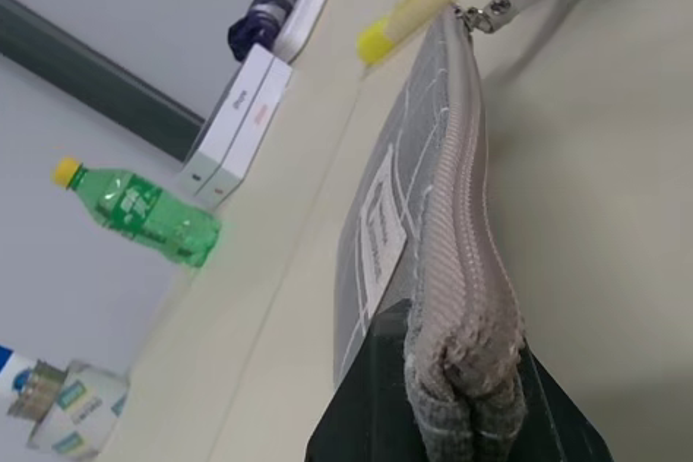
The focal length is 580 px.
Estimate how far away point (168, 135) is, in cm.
94.6
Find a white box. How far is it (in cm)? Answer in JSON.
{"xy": [215, 138], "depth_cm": 58.4}
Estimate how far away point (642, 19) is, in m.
0.17
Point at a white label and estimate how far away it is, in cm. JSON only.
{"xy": [382, 230], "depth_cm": 14.6}
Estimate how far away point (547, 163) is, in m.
0.17
